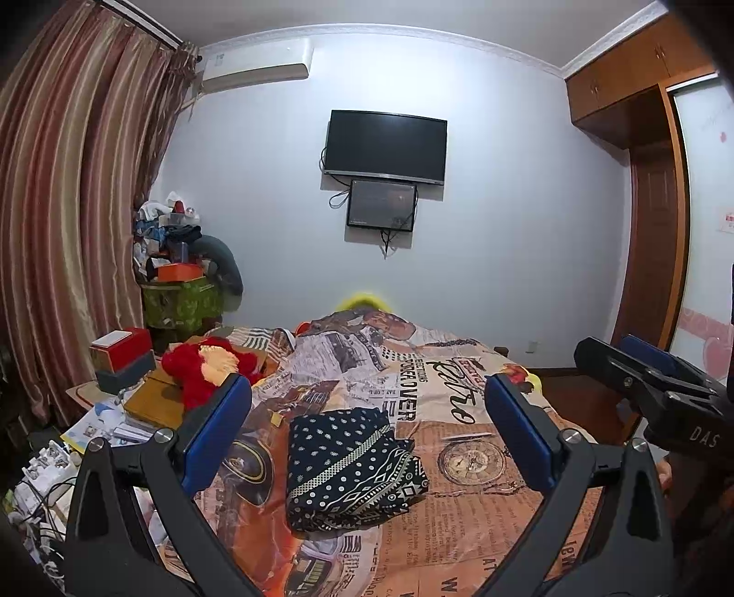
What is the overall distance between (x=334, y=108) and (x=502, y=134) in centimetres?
114.8

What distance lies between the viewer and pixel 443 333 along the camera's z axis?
105.5 centimetres

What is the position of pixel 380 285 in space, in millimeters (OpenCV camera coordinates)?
(80, -66, 1802)

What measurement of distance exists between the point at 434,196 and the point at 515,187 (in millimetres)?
593

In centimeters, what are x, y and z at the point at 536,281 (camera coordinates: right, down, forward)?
(121.0, -10.3, 176.0)

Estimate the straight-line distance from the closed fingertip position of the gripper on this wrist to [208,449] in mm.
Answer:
80

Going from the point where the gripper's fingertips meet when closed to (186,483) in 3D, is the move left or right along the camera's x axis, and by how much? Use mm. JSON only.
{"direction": "left", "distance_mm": 54}

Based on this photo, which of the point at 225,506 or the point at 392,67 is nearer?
the point at 225,506

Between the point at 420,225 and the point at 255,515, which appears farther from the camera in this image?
the point at 420,225

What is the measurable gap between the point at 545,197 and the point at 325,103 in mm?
1642

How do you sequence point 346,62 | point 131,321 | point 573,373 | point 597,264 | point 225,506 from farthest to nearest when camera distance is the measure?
point 573,373 > point 597,264 > point 346,62 > point 131,321 > point 225,506

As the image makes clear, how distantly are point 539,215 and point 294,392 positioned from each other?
6.190ft

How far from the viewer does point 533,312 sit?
181.2 centimetres

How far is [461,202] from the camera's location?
166.2 cm

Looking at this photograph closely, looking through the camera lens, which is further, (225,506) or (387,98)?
(387,98)

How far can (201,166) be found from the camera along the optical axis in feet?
5.357

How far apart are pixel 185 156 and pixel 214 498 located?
222.0cm

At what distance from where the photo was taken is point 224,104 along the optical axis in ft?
5.027

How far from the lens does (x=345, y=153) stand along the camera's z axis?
1561 millimetres

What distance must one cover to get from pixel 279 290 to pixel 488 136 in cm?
176.0

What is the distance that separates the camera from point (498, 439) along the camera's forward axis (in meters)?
0.489

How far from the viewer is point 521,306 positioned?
5.927 ft

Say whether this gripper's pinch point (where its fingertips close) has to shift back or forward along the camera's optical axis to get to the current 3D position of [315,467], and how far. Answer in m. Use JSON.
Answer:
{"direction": "forward", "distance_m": 0.236}

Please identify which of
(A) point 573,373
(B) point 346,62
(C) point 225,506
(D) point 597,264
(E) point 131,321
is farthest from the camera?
(A) point 573,373

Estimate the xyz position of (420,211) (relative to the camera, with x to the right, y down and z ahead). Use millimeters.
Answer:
(330, -522, 1687)

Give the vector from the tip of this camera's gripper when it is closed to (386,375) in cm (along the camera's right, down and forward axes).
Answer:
(5.2, 18.6, 63.0)

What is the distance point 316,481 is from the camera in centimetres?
34.6
